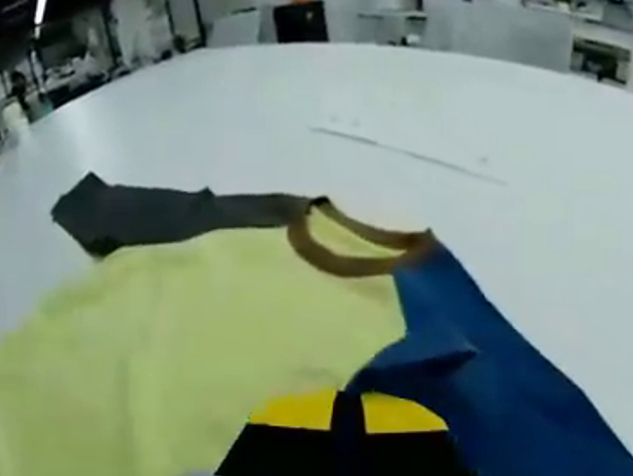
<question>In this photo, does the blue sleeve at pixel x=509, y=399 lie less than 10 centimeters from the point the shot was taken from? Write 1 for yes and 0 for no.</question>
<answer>0</answer>
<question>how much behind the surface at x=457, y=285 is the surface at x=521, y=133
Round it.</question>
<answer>18 centimeters</answer>
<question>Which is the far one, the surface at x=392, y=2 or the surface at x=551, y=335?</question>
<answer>the surface at x=392, y=2</answer>
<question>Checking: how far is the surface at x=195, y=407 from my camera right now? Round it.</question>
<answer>19 centimeters</answer>
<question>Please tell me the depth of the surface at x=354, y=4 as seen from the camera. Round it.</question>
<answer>262 centimeters</answer>
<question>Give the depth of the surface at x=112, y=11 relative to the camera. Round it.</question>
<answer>382 centimeters</answer>
